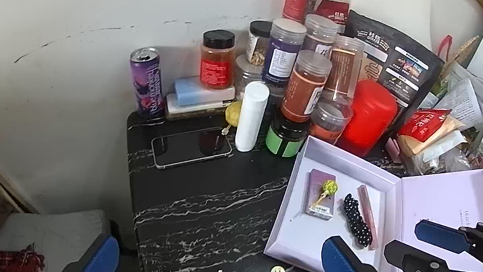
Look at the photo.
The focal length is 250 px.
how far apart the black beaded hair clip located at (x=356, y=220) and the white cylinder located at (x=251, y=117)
Around 0.256 m
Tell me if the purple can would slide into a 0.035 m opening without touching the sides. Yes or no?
No
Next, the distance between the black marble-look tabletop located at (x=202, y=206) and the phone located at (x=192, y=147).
Around 0.120 m
